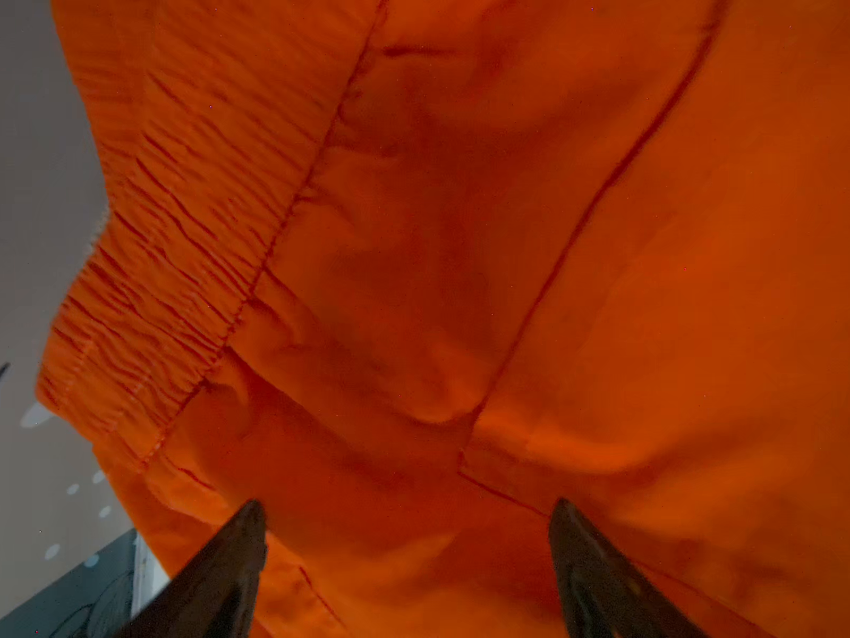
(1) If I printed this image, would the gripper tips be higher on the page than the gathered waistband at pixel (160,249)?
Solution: No.
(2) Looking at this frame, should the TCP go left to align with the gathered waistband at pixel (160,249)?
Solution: Yes
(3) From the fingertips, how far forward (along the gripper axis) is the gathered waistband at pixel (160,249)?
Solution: About 1.6 inches along the axis.
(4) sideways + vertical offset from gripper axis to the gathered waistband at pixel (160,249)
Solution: Shift 2.7 inches to the left and 2.2 inches up.
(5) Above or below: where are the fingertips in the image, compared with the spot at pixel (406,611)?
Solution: The fingertips appear above the spot at pixel (406,611) in the image.
